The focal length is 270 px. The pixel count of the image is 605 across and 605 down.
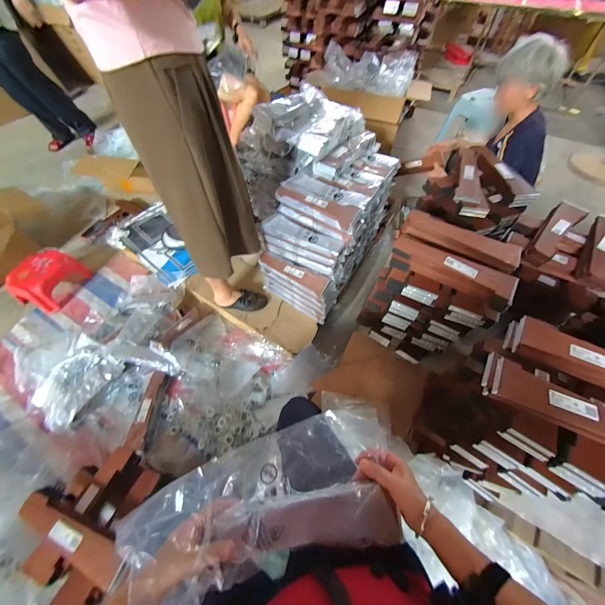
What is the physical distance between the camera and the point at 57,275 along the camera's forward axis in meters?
1.26

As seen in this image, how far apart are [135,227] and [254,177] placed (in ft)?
2.37

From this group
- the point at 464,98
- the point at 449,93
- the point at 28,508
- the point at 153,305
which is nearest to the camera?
the point at 28,508

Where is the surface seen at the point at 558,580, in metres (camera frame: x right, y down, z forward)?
(0.735, 0.797, 0.787)

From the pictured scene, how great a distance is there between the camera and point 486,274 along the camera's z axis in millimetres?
678

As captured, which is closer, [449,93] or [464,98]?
[464,98]

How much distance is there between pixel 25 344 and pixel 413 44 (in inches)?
98.37

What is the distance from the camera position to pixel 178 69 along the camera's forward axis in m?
0.54

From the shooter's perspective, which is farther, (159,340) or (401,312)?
(159,340)

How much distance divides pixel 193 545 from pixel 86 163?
1862 millimetres

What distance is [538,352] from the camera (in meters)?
0.63

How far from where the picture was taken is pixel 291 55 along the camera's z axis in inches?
72.66

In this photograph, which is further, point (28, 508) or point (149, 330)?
point (149, 330)

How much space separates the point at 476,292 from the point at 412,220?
257 millimetres

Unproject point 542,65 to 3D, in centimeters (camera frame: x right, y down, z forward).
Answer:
(76.4, -75.5, 87.3)

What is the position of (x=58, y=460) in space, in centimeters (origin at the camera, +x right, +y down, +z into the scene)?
(-78.2, 50.8, 87.8)

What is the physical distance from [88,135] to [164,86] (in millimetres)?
2027

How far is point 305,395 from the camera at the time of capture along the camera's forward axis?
1072 mm

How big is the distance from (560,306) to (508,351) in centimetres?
41.5

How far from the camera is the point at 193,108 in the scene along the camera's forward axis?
0.58 metres

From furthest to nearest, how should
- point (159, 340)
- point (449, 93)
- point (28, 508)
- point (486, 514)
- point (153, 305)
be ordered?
point (449, 93) → point (153, 305) → point (159, 340) → point (486, 514) → point (28, 508)

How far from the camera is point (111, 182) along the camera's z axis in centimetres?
157.8

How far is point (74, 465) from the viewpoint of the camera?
2.906ft
